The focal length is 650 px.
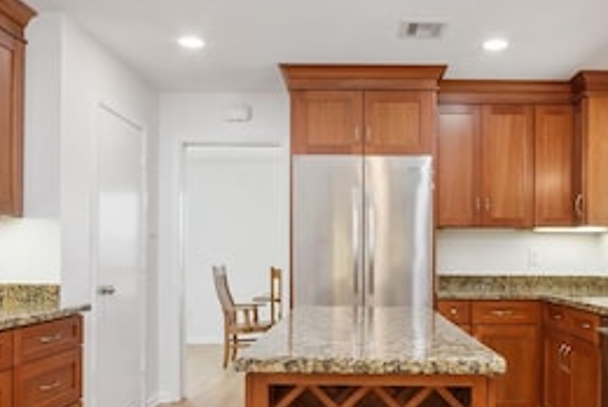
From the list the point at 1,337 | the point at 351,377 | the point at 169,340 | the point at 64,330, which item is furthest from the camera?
the point at 169,340

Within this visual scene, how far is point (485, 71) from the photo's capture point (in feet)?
15.3

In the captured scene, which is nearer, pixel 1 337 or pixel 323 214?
pixel 1 337

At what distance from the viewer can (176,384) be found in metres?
5.17

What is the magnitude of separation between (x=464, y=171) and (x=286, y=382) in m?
3.42

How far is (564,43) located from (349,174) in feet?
5.21

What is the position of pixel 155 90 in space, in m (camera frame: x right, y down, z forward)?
(-1.13, -0.86, 5.33)

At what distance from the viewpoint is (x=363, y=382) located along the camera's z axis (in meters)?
1.73

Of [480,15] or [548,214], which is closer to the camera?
[480,15]

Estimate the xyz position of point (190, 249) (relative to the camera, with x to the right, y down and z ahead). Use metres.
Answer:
(-1.44, 0.63, 8.67)

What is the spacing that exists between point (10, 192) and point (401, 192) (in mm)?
2351

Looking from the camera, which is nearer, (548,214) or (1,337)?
(1,337)

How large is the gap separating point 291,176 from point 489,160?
1.53m

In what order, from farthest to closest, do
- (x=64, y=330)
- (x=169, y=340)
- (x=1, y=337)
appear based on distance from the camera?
(x=169, y=340)
(x=64, y=330)
(x=1, y=337)

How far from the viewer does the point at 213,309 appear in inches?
334

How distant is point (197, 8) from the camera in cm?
358

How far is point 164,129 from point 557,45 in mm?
3032

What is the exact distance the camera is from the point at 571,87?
482 centimetres

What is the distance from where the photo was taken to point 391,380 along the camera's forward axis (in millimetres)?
1717

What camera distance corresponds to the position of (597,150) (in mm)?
4596

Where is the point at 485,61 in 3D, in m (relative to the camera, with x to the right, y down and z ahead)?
(1.24, -0.94, 4.40)

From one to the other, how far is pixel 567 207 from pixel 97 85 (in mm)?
3361

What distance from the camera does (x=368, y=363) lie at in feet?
5.36
